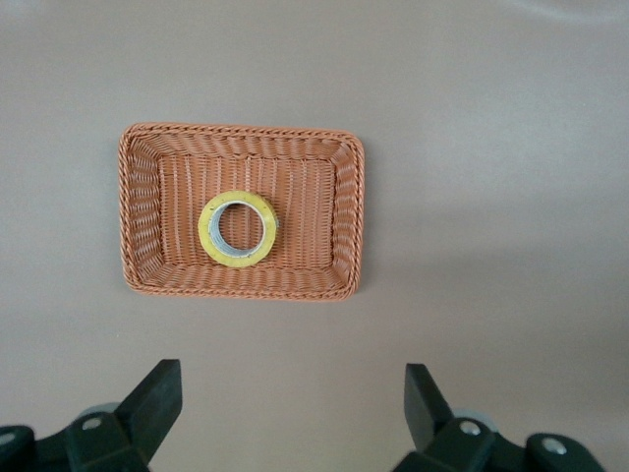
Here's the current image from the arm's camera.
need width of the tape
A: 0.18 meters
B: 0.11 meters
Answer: B: 0.11 meters
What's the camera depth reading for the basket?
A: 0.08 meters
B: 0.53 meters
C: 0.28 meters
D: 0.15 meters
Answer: B: 0.53 meters
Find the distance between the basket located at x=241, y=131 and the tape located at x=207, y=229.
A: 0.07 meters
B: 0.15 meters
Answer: B: 0.15 meters
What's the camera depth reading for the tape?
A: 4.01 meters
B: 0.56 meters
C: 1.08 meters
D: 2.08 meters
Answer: B: 0.56 meters
